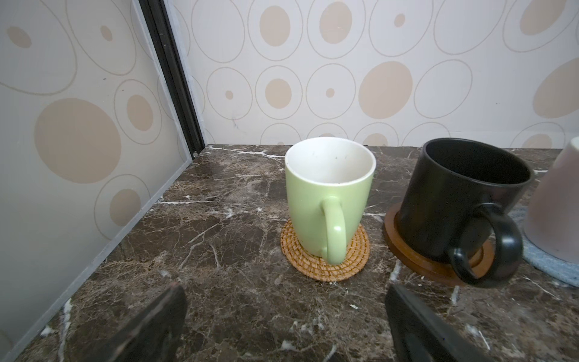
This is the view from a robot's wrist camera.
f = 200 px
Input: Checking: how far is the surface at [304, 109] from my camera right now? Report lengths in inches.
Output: I'd estimate 18.0 in.
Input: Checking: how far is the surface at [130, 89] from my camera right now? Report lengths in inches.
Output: I'd estimate 13.8 in.
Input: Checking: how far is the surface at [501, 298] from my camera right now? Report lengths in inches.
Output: I'd estimate 7.7 in.
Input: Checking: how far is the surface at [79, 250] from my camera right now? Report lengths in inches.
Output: I'd estimate 10.8 in.
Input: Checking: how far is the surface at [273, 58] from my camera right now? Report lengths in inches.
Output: I'd estimate 16.2 in.
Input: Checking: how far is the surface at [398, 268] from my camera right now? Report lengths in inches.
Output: I'd estimate 8.7 in.
